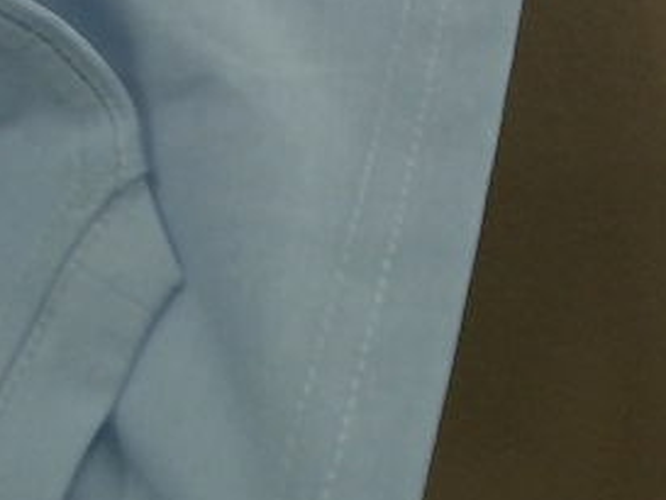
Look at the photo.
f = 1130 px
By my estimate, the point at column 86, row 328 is 19 cm from the camera.
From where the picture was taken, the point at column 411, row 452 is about 17 cm away.
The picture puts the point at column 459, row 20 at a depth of 20 cm.
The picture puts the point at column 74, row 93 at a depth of 20 cm.
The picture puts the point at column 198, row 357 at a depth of 18 cm.
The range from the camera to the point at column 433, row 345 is 18 cm.
